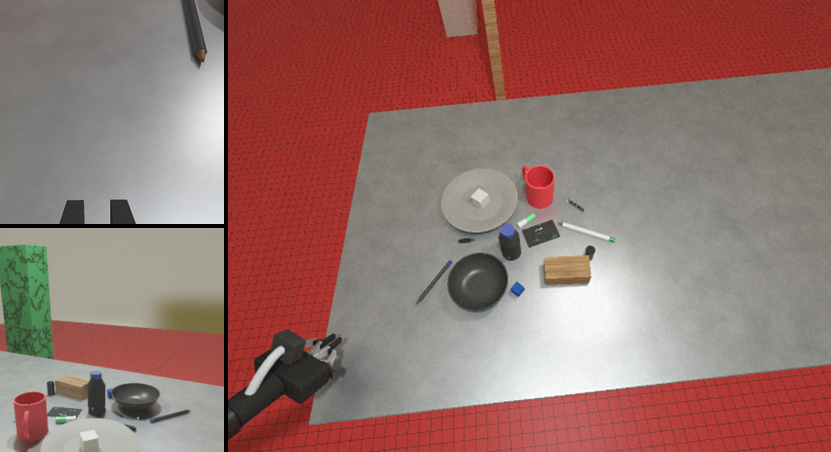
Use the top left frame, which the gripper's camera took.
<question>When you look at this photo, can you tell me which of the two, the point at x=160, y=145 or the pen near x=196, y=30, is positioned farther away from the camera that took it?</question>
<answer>The pen near x=196, y=30</answer>
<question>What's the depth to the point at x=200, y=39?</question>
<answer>227 mm</answer>
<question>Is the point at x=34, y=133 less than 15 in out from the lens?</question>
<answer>Yes</answer>
